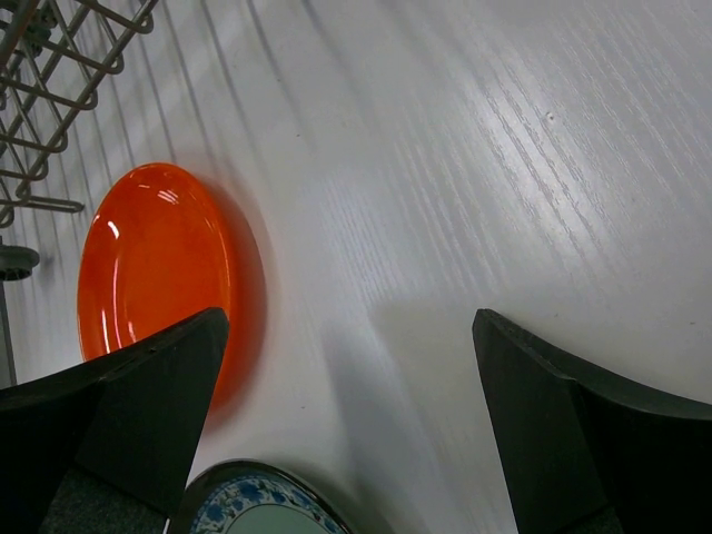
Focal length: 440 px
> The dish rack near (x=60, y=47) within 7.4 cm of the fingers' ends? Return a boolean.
false
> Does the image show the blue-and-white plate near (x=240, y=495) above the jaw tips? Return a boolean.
false
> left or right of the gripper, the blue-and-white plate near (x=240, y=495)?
left
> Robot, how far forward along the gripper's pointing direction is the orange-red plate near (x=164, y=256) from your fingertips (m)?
around 0.084 m
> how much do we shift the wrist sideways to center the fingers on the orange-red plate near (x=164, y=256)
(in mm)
112 mm left
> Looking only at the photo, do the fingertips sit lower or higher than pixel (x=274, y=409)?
higher
